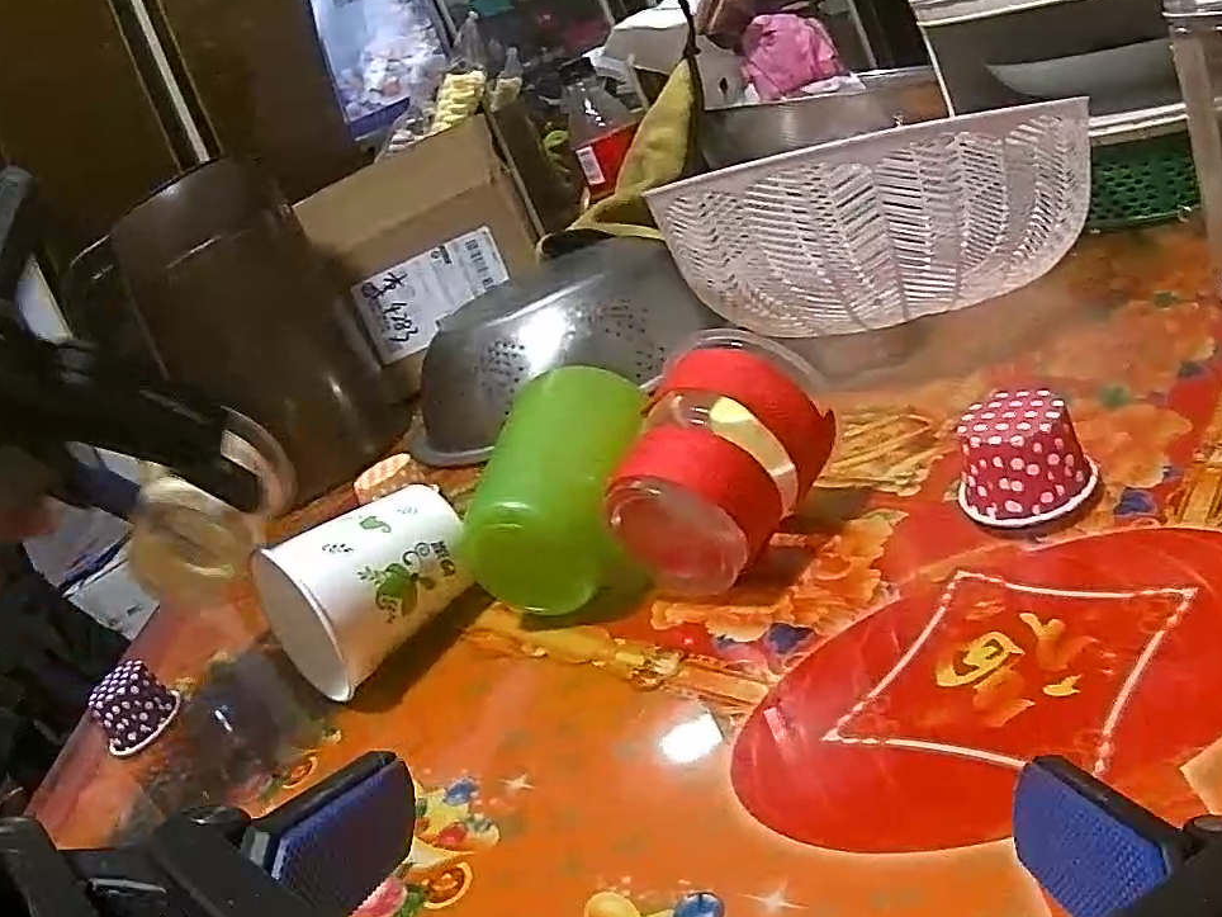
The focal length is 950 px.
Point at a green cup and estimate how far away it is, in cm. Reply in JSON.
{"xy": [550, 490], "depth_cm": 33.7}
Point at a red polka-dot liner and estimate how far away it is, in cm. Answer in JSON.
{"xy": [1026, 458], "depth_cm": 29.0}
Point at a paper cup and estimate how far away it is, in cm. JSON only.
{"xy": [360, 578], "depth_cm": 34.5}
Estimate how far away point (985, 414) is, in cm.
30.8
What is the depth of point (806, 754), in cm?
25.5
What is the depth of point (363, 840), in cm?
10.9
